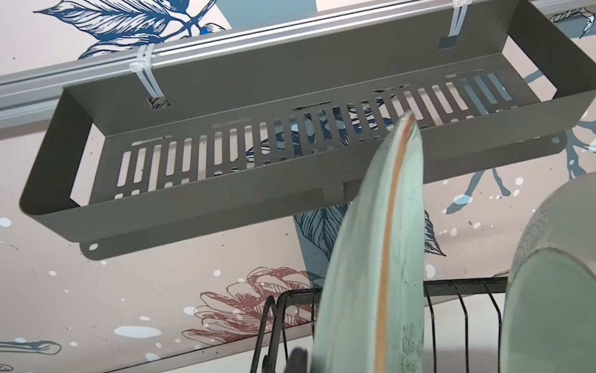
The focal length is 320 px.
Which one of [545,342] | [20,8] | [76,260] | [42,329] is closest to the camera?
[545,342]

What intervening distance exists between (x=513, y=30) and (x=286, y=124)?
22.7 cm

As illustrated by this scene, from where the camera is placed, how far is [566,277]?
0.137m

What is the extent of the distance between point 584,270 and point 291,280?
431 mm

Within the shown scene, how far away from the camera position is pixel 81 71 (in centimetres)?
29.4

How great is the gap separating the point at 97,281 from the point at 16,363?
21.5cm

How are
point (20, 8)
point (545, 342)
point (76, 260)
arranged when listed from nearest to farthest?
point (545, 342) < point (20, 8) < point (76, 260)

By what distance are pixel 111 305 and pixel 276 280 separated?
0.793ft

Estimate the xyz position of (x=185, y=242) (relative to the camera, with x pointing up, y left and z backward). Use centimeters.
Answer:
(-7.1, 15.2, -46.4)

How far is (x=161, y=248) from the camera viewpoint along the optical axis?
465 millimetres

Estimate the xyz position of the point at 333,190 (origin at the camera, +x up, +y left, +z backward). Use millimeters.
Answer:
(-2, -27, -236)

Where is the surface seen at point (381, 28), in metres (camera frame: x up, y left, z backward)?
(0.128, -0.073, -0.271)

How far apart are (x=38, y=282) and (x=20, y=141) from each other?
20.2 cm

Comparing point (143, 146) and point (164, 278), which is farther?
point (164, 278)

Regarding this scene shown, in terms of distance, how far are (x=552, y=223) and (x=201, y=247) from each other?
0.418 metres

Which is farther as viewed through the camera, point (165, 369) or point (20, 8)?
point (165, 369)

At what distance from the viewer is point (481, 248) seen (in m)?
0.520

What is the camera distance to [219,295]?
1.706ft

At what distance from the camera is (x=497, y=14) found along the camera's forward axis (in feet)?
0.898

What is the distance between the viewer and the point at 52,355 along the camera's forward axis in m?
0.552

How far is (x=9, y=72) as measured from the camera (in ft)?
1.099

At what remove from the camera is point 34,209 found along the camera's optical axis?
229 mm

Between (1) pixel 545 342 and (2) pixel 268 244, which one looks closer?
(1) pixel 545 342
